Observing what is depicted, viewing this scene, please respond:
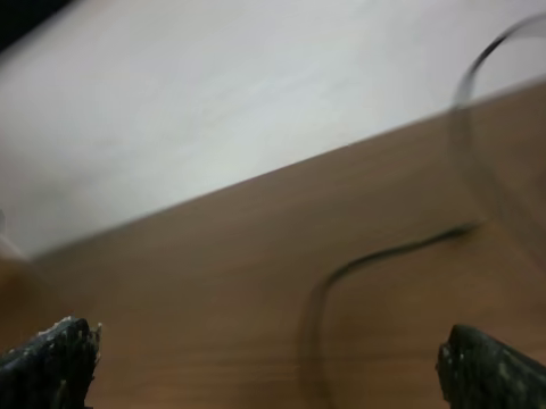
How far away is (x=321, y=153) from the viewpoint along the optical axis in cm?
63.0

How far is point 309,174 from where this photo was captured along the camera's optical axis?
58.8cm

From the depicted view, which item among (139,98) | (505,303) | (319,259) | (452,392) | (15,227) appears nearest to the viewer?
(452,392)

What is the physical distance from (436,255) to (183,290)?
304 mm

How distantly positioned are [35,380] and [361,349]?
0.255 meters

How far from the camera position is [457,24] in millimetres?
486

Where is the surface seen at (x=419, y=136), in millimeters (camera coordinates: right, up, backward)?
(208, 96, -525)

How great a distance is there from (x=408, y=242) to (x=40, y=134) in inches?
28.81

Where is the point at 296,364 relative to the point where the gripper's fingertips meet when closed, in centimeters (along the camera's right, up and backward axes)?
(2.0, -9.6, -20.7)

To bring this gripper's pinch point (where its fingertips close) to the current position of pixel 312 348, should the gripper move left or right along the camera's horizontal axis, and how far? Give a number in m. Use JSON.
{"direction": "right", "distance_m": 0.033}

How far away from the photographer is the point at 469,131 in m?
0.478

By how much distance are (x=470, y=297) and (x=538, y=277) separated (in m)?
0.049

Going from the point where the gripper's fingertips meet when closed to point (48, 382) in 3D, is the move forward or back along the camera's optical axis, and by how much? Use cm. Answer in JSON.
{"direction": "back", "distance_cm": 1.8}

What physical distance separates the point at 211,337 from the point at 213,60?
1.380ft

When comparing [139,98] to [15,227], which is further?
[15,227]

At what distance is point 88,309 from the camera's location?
54.9 centimetres

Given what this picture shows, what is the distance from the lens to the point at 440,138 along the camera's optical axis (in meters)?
0.495

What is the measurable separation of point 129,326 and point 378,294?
0.313 metres

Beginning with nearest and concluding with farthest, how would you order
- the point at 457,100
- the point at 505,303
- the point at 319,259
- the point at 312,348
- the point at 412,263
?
the point at 505,303 → the point at 312,348 → the point at 412,263 → the point at 319,259 → the point at 457,100

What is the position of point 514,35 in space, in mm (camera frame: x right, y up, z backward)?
(317, 222, -480)

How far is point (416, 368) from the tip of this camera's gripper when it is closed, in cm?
20.4

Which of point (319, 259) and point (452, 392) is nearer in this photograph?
point (452, 392)

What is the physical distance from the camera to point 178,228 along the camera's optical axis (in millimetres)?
646

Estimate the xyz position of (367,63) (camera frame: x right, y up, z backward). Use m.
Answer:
(0.139, 0.207, -0.537)

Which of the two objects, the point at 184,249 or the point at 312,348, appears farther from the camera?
the point at 184,249

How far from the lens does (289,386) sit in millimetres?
287

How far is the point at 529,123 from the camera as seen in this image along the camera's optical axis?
1.420ft
